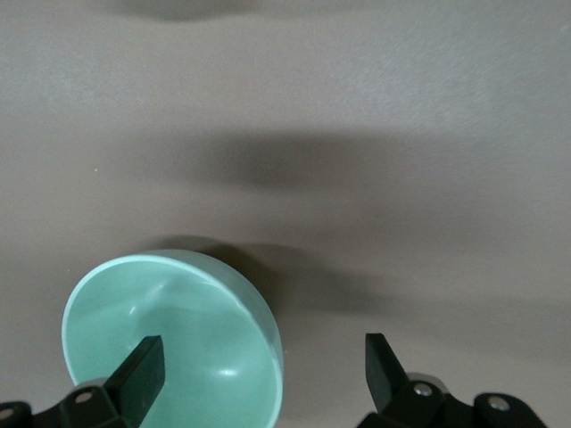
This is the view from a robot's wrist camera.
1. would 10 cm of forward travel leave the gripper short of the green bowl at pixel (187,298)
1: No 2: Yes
1: No
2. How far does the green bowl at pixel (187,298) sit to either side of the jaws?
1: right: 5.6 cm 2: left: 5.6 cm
2: left: 5.6 cm
